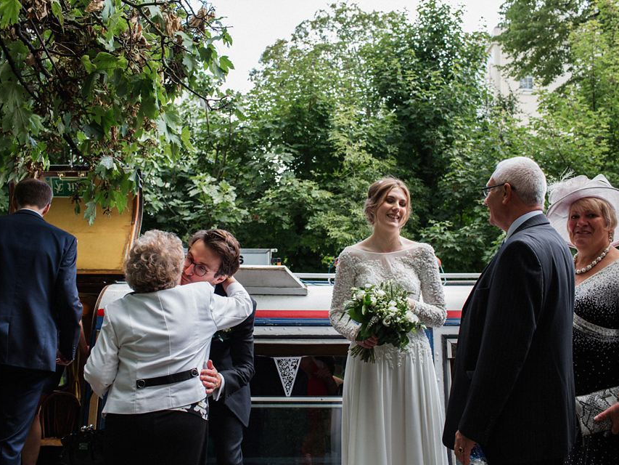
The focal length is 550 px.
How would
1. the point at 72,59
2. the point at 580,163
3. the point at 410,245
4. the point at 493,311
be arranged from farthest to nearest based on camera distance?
the point at 580,163
the point at 410,245
the point at 72,59
the point at 493,311

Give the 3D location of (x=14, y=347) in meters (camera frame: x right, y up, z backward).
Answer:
(-1.79, -0.70, -3.35)

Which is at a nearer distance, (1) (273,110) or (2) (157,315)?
(2) (157,315)

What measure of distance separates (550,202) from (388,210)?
1.01m

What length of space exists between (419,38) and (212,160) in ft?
19.5

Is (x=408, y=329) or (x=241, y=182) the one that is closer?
(x=408, y=329)

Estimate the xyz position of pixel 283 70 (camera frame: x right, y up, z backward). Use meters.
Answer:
(-0.65, 4.01, -13.63)

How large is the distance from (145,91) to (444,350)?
2.59 m

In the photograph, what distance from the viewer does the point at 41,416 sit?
4469mm

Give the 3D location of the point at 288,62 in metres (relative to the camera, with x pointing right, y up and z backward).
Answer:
(-0.54, 4.37, -14.15)

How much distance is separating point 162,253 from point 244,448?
1.89m

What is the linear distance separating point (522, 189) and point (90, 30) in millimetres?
2310

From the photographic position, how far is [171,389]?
2.46m

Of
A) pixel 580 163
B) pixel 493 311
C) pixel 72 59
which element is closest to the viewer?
pixel 493 311

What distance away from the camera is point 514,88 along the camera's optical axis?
29.1 metres

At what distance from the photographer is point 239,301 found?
2.85 m

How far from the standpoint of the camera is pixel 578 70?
11623 millimetres

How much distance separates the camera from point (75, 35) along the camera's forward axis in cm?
299

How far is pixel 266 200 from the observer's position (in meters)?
10.8

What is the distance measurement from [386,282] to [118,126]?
1.83 m

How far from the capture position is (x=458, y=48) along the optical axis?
13.0 m

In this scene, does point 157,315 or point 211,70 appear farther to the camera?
point 211,70

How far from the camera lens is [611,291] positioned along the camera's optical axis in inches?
108
